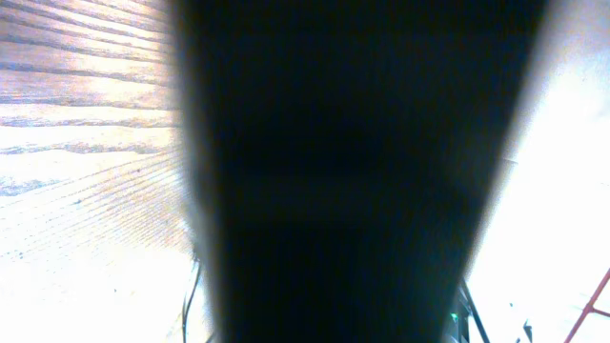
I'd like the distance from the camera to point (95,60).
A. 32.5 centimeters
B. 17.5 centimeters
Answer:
B. 17.5 centimeters
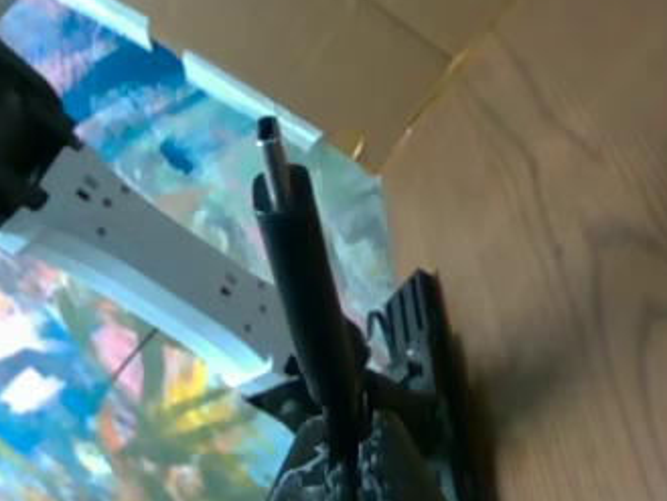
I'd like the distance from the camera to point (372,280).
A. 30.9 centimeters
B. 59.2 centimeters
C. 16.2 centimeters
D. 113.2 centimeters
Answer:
D. 113.2 centimeters
